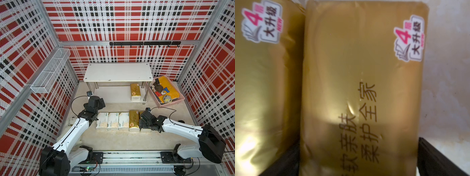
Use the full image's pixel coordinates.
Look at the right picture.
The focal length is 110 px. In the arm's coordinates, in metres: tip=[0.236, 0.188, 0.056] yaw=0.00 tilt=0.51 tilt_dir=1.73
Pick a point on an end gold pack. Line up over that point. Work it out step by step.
End gold pack: at (359, 71)
Going straight down, the gripper lands at: (360, 148)
Gap right in the image ≈ 0.002 m
Gap up in the image ≈ 0.056 m
Image right, in the arm's axes = (cos(yaw), sin(yaw)) = (cos(0.00), sin(0.00)) = (1.000, 0.000)
Image up, in the arm's axes = (-sin(yaw), cos(yaw)) = (0.000, 1.000)
Move = gap right × image right + gap up × image up = 0.002 × (1.000, 0.000) + 0.056 × (0.000, 1.000) = (0.002, 0.056) m
Target = tip + move = (0.236, 0.188) + (0.002, 0.056) = (0.238, 0.244) m
Distance to move = √(0.002² + 0.056²) = 0.056 m
Lined up to begin with (within 0.02 m)? 0.056 ≥ 0.02, so no
